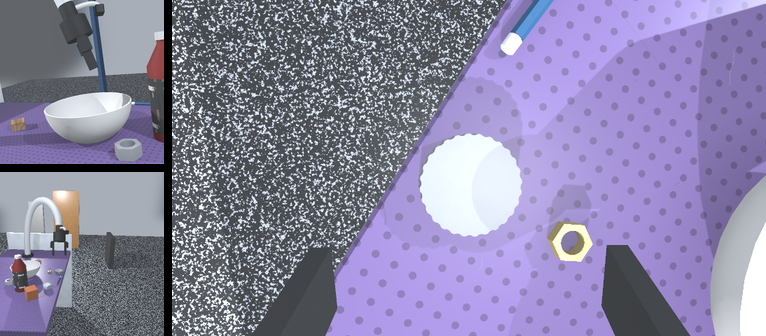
The camera's distance to the spot at (222, 59) is greater than its distance to the spot at (567, 217) by fifty-eight centimetres.
The depth of the nut near (578, 248) is twenty-six centimetres.
From the lens, the cap near (470, 184) is about twenty-four centimetres away.
From the lens, the spot at (431, 28) is about ninety centimetres away.
The additional distance from the camera to the spot at (229, 283), beyond the spot at (419, 147), is sixty-one centimetres.
The photo places the spot at (280, 213) at a depth of eighty-seven centimetres.
